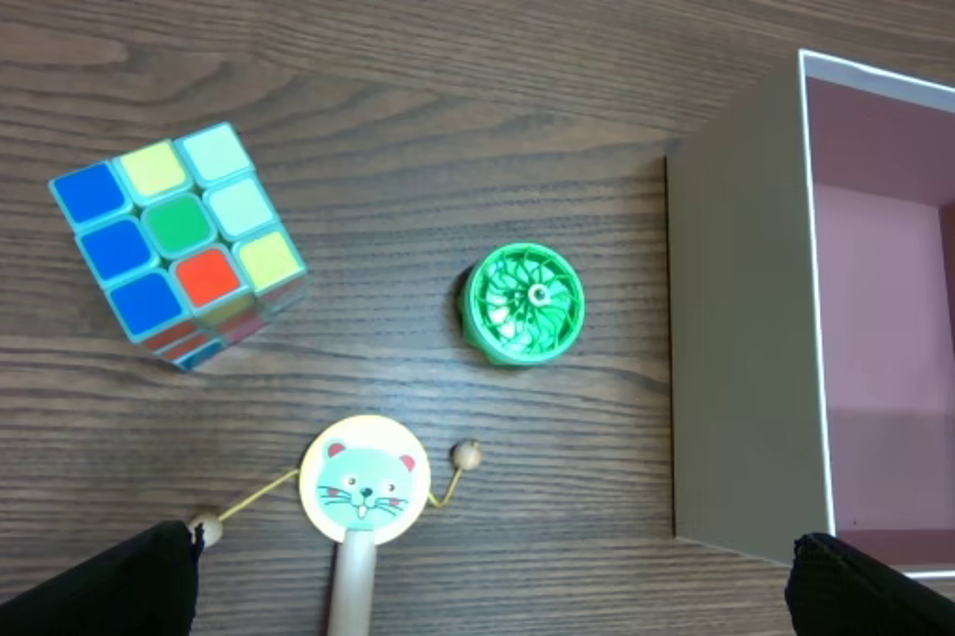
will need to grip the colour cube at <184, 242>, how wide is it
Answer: 55 millimeters, roughly.
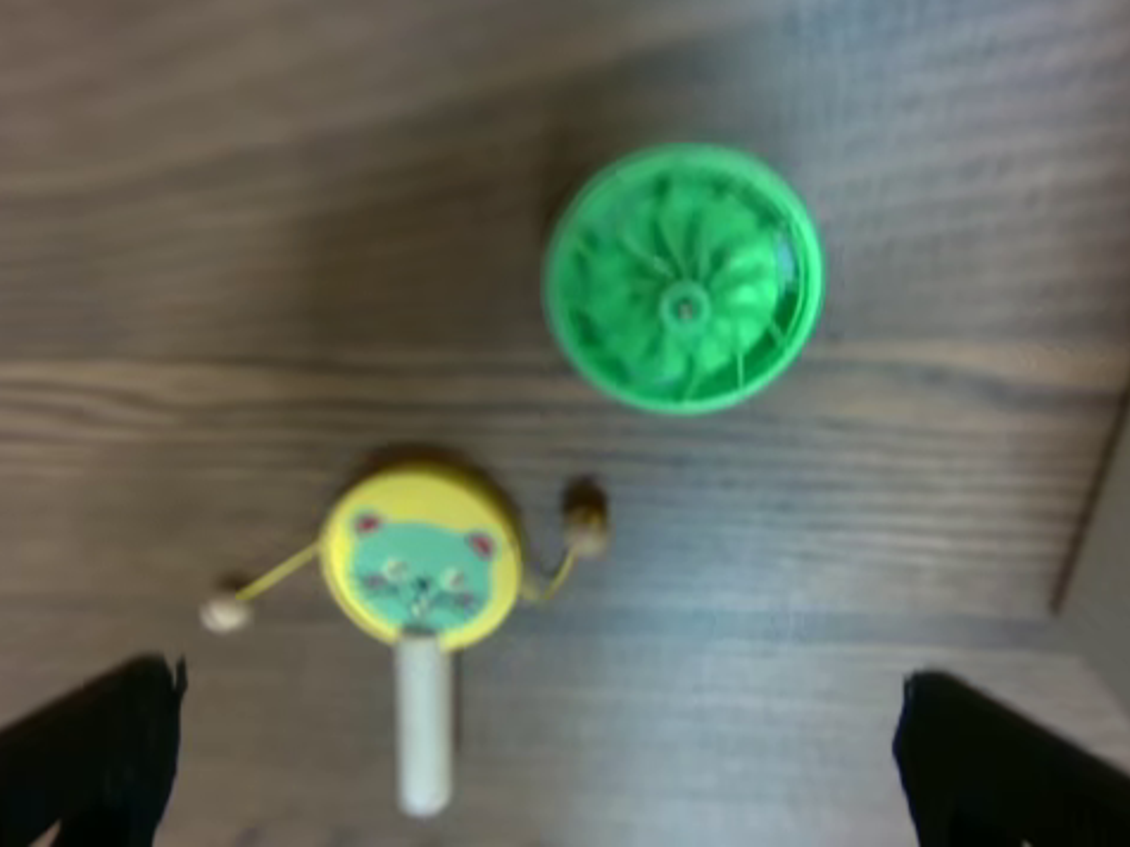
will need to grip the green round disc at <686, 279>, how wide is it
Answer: 50 millimeters, roughly.
